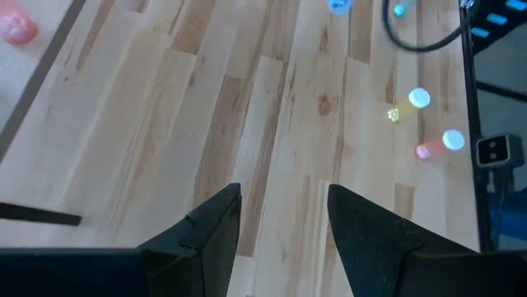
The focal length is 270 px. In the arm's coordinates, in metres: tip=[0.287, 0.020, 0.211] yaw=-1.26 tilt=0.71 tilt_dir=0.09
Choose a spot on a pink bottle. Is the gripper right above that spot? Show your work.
Pink bottle: pixel (438, 147)
Where the gripper would land: (239, 229)
Error right in the image ≈ 0.264 m
Error up in the image ≈ 0.106 m
Image right, in the arm's axes = (cos(yaw), sin(yaw)) = (cos(-1.26), sin(-1.26)) = (0.306, -0.952)
Image up, in the arm's axes = (-sin(yaw), cos(yaw)) = (0.952, 0.306)
Move = error right · image right + error up · image up = 0.264 · (0.306, -0.952) + 0.106 · (0.952, 0.306) = (0.182, -0.219) m
New position = tip + move = (0.287, 0.020) + (0.182, -0.219) = (0.469, -0.199) m
Length of the move = √(0.182² + (-0.219)²) = 0.285 m
Lined up (within 0.02 m)? 0.285 ≥ 0.02, so no
